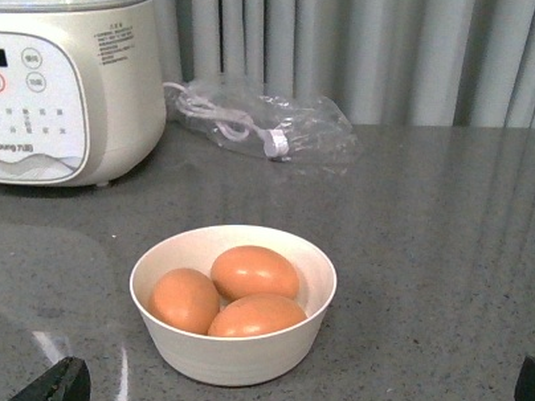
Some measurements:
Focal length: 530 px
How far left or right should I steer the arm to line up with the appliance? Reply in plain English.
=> Measured sideways from the fingers, the position of the appliance is 0.18 metres left.
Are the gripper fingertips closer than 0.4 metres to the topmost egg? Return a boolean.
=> true
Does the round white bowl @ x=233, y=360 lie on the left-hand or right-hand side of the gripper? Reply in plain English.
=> Relative to the end effector, the round white bowl falls on the left.
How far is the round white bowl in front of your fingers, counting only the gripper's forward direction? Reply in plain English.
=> The fingertips would draw level with the round white bowl after a forward move of 0.13 metres.
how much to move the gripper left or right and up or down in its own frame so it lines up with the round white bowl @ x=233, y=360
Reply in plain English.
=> The in-plane displacement from the gripper axis to the round white bowl @ x=233, y=360 amounts to 0.02 metres left and 0.11 metres down.
